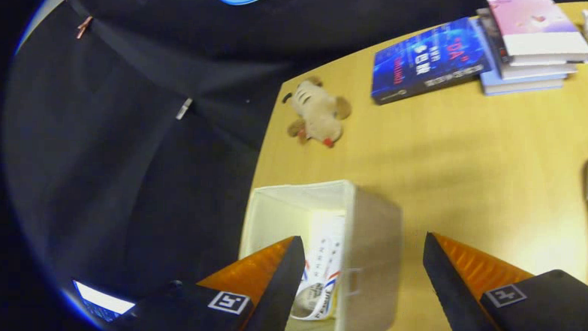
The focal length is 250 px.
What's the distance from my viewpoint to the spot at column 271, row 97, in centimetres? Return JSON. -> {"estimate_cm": 106.4}
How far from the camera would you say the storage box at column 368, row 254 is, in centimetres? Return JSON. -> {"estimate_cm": 27.2}
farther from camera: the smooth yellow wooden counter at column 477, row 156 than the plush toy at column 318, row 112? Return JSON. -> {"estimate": false}
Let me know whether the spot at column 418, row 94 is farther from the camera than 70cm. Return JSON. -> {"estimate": false}
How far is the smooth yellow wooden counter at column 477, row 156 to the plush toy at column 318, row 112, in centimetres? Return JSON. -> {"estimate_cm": 36.2}
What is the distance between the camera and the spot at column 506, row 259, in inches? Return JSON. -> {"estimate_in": 8.8}
